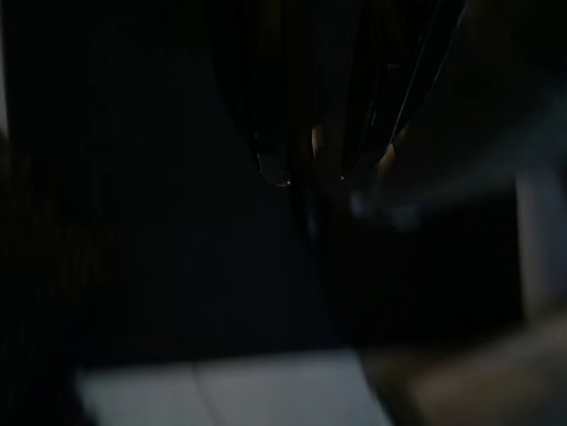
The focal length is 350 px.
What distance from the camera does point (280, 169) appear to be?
0.09 m

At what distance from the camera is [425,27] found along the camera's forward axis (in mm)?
62

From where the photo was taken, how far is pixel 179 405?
0.62 m

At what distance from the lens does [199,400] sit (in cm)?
62.6

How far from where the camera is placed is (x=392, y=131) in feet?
0.27

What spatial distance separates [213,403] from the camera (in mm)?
628

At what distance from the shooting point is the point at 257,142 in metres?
0.08
